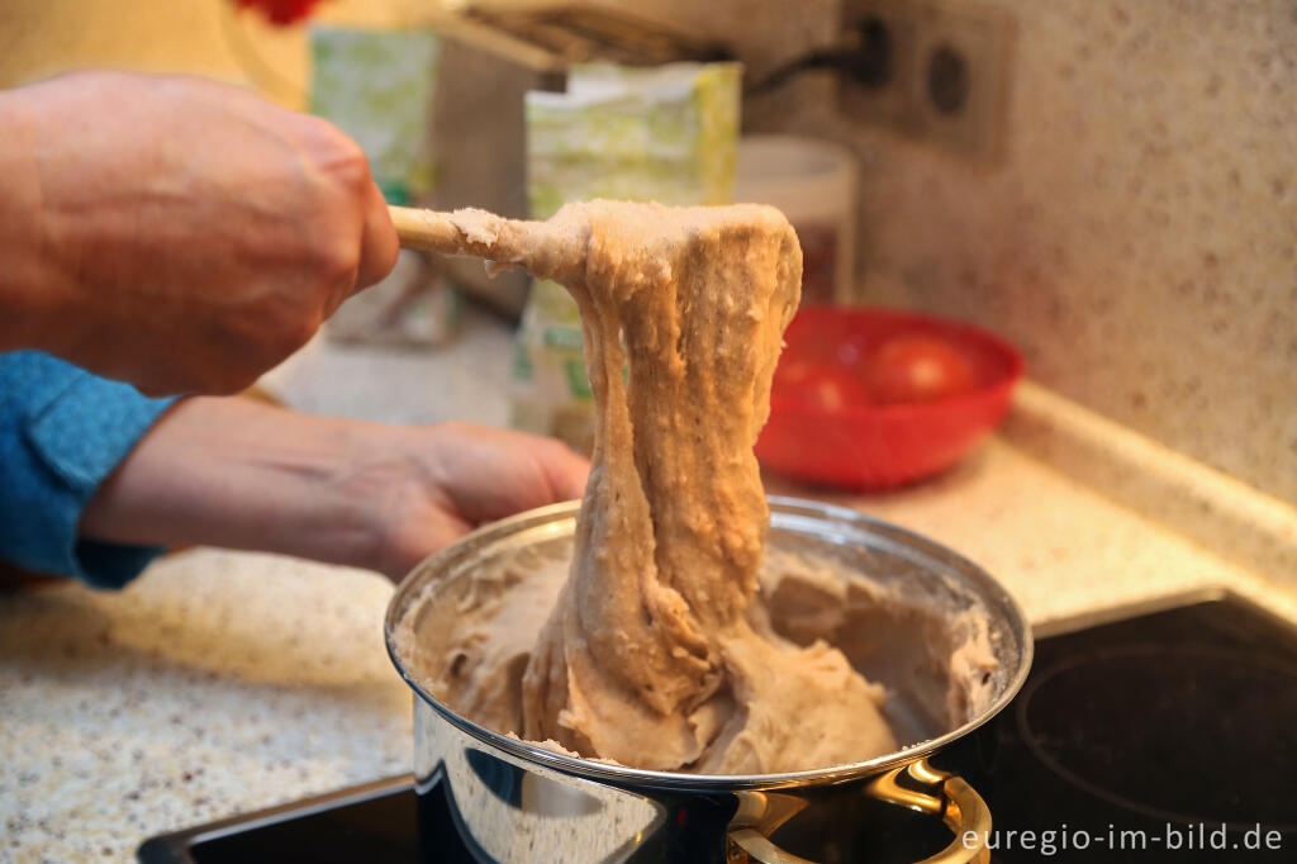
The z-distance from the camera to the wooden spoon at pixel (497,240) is 0.659 meters.
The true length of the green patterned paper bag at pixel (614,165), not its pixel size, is 0.189 meters.
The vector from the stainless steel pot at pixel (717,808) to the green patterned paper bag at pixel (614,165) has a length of 0.437 meters.
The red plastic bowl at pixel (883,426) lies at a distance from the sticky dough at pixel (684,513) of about 0.270 meters.
